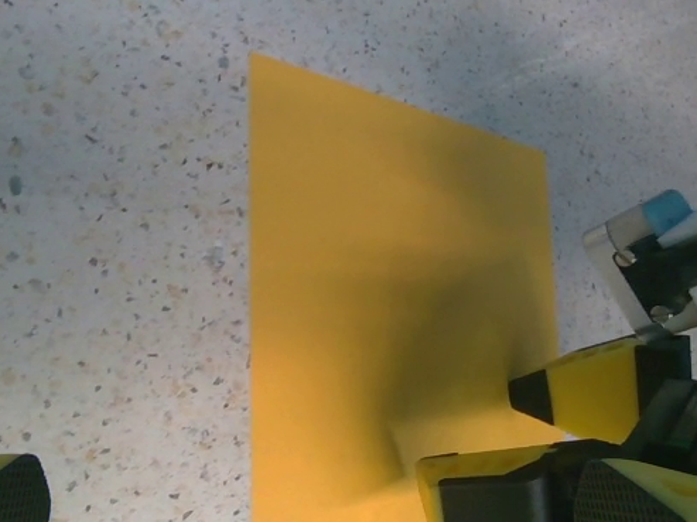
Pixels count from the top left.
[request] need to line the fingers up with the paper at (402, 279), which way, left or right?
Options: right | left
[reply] right
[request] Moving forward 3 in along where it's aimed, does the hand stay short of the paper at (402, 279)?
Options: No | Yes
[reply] Yes
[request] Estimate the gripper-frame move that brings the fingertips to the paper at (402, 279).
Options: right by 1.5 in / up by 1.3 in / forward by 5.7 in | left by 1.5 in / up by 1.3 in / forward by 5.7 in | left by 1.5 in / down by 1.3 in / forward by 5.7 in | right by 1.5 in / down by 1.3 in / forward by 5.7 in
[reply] right by 1.5 in / down by 1.3 in / forward by 5.7 in
